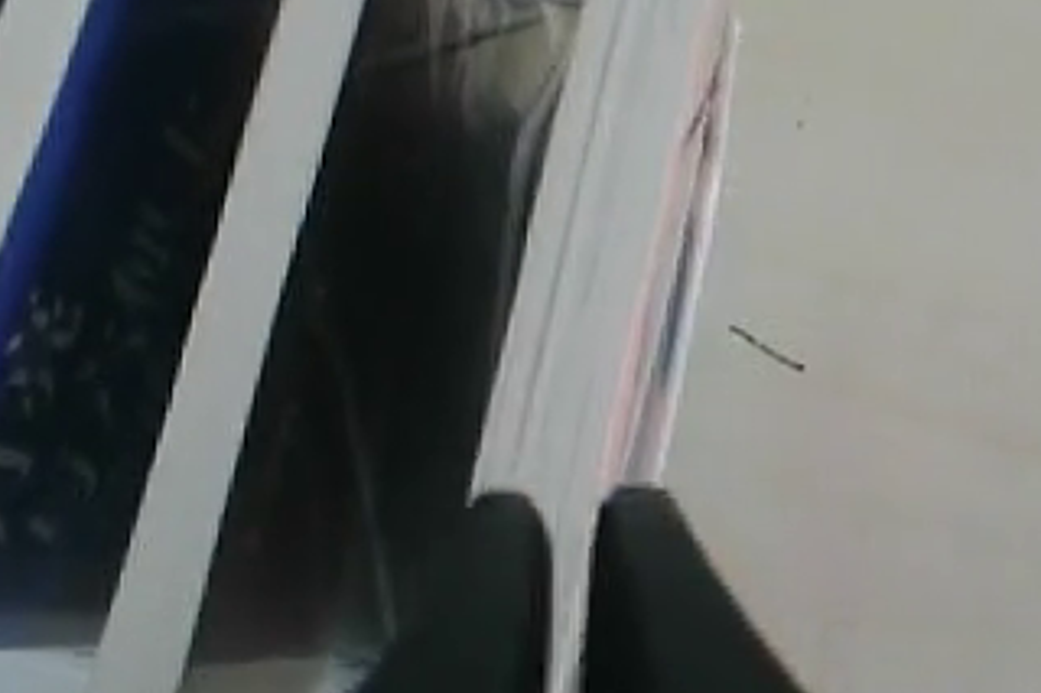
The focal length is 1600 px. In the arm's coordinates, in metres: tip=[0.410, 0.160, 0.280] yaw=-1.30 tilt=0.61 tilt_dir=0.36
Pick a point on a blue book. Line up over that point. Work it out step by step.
Blue book: at (86, 232)
Going straight down, the gripper lands at: (626, 588)
Error right in the image ≈ -0.076 m
Error up in the image ≈ 0.049 m
Image right, in the arm's axes = (cos(yaw), sin(yaw)) = (cos(-1.30), sin(-1.30)) = (0.267, -0.964)
Image up, in the arm's axes = (-sin(yaw), cos(yaw)) = (0.964, 0.267)
Move = error right × image right + error up × image up = -0.076 × (0.267, -0.964) + 0.049 × (0.964, 0.267) = (0.027, 0.086) m
Goal = tip + move = (0.410, 0.160) + (0.027, 0.086) = (0.437, 0.246) m
Length of the move = √(0.027² + 0.086²) = 0.090 m
Lined up before moving (within 0.02 m)? 0.090 ≥ 0.02, so no
